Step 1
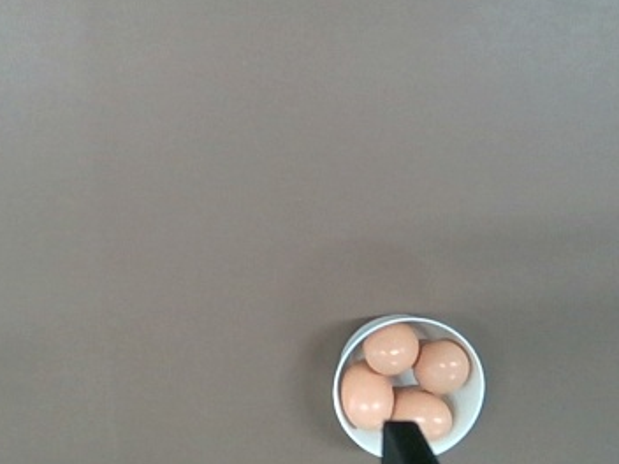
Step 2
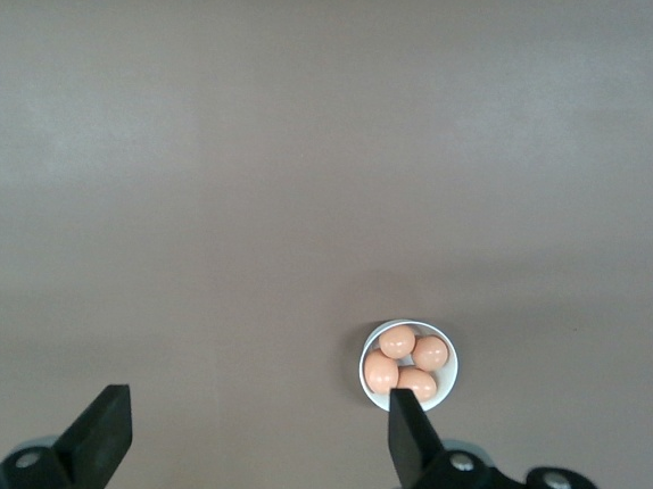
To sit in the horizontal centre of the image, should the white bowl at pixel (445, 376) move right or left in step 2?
left

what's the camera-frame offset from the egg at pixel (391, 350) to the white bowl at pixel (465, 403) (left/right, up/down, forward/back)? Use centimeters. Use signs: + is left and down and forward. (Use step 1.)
(-6.3, 4.6, 1.7)

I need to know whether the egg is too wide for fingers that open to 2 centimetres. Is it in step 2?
yes

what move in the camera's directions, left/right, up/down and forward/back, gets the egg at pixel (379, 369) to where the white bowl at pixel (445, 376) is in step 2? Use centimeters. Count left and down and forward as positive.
(-8.2, 1.3, 0.9)

